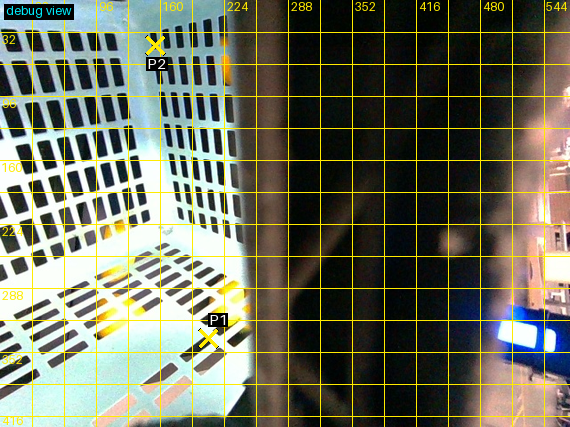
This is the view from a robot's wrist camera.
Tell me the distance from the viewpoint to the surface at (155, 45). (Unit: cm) 27.6 cm
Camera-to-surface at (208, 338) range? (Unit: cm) 25.3 cm
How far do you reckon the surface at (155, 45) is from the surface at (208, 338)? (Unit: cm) 22.7 cm
